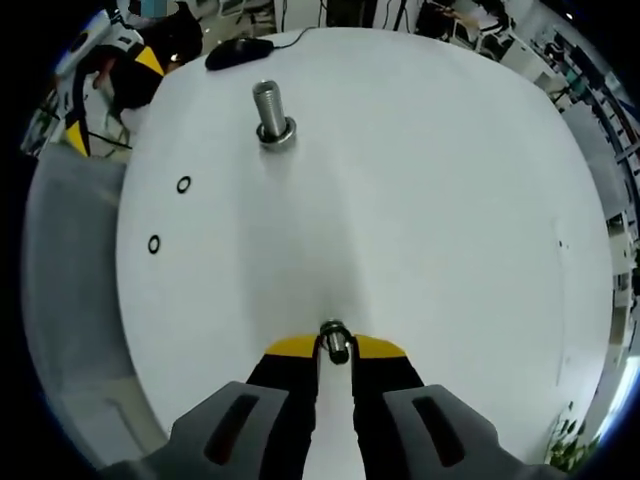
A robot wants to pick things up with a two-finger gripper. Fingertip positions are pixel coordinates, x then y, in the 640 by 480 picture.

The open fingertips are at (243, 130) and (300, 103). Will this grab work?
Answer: Yes

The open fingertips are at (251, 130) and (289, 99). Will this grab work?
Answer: Yes

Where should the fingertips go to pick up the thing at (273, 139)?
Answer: [[248, 124], [297, 109]]

